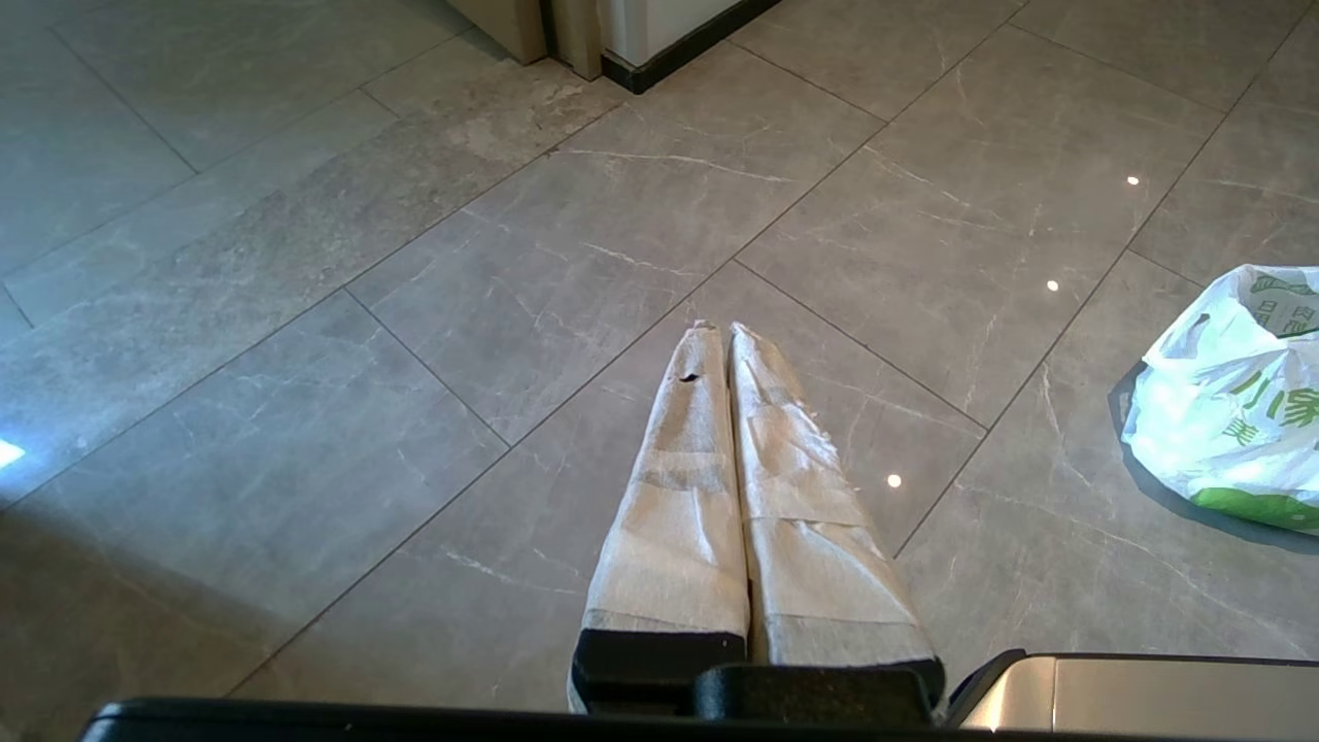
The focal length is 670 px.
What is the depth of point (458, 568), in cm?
73.3
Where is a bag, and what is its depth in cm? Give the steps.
Position in the image: (1236, 401)
Endpoints: (1220, 277), (1220, 512)
Span in the image = 512 − 277 = 235 px
Real span ≈ 25.7 cm
Depth = focal length × real span / span in the image = 670 × 25.7 / 235 = 73.3 cm
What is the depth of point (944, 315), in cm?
91.1
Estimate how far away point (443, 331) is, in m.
0.906
